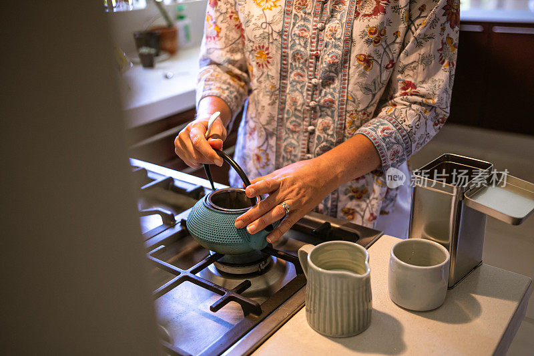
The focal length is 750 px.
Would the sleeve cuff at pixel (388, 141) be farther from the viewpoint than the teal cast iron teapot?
Yep

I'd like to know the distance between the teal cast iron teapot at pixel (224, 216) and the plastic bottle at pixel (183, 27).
Roughly 2062 mm

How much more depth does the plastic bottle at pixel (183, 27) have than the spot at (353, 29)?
Roughly 1703 mm

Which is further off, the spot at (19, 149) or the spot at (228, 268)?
The spot at (228, 268)

